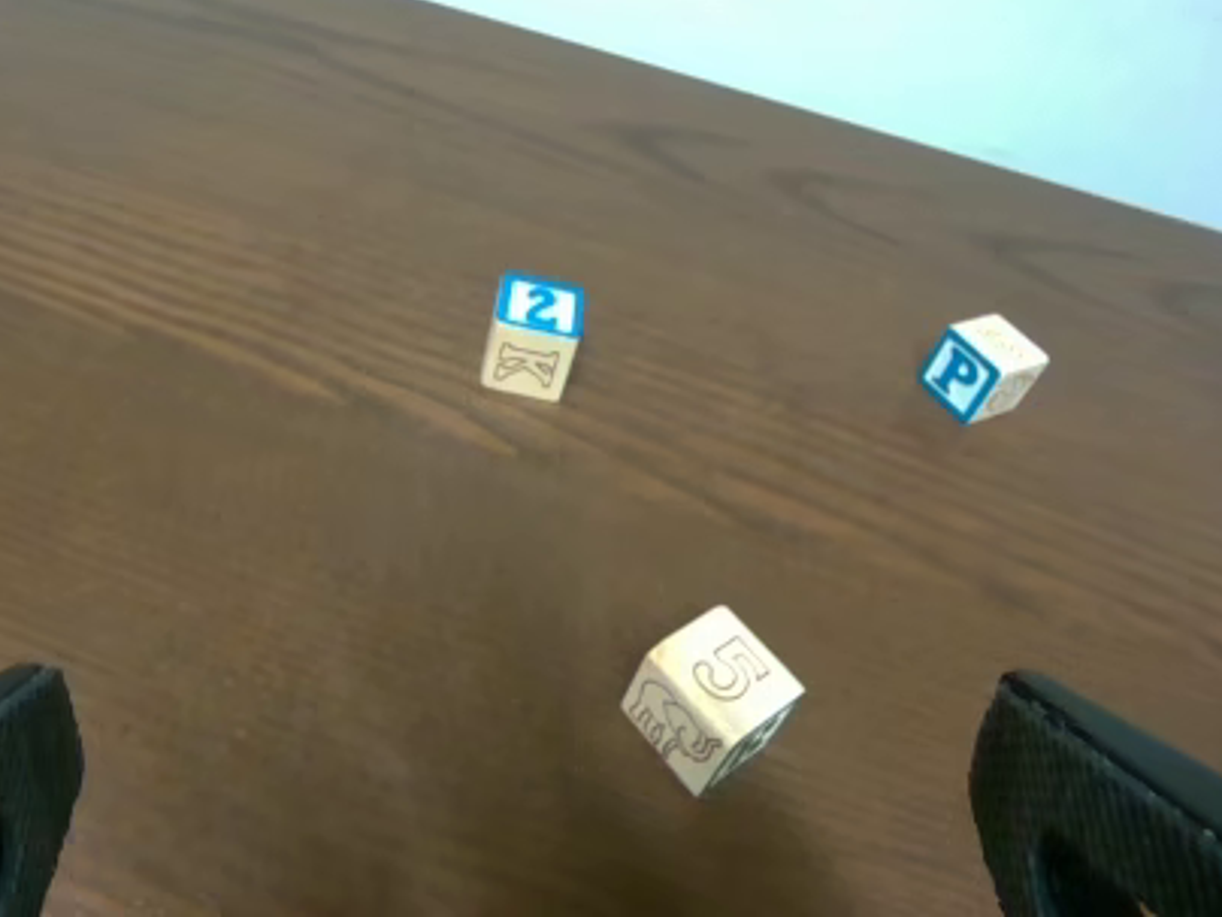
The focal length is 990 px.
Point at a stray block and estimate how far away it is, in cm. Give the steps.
Position in the image: (533, 337)
Opposite edges: (521, 395), (548, 280)
Size in the image = √((548 − 521)² + (395 − 280)²) = 118 px
Actual size ≈ 4.1 cm
Depth = focal length × actual size / size in the image = 990 × 4.1 / 118 = 34.4 cm
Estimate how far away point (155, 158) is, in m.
0.413
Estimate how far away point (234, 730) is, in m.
0.238
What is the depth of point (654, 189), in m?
0.477
